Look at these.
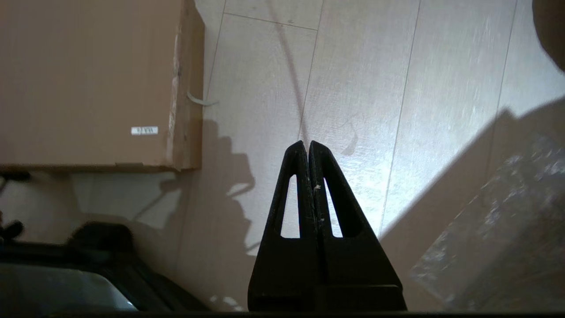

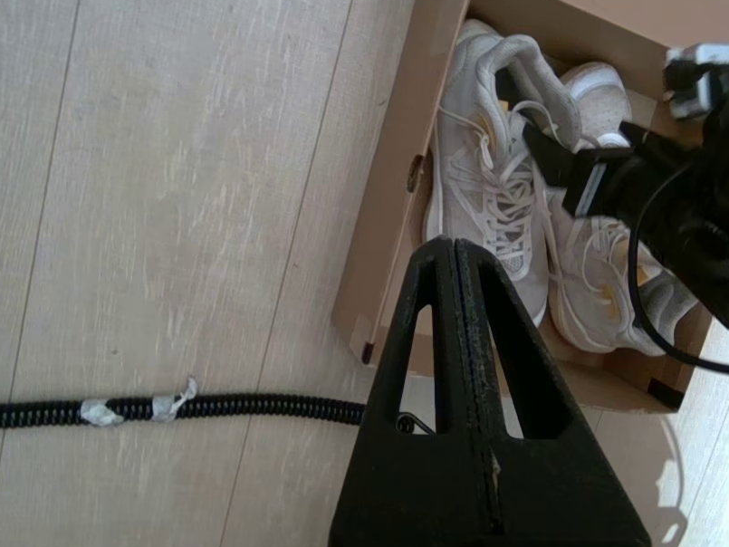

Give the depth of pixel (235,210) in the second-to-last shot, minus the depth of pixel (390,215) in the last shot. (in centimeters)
14.0 centimetres

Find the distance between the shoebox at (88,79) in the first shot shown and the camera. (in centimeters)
45.9 centimetres

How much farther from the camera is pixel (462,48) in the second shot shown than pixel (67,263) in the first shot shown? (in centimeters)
13.2 centimetres

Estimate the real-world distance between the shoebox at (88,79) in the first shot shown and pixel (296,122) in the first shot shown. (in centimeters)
37.9 centimetres

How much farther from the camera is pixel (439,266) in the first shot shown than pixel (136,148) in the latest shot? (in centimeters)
11.7 centimetres

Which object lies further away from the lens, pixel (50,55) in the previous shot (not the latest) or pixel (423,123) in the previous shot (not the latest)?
pixel (423,123) in the previous shot (not the latest)

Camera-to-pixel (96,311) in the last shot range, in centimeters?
52.2 centimetres

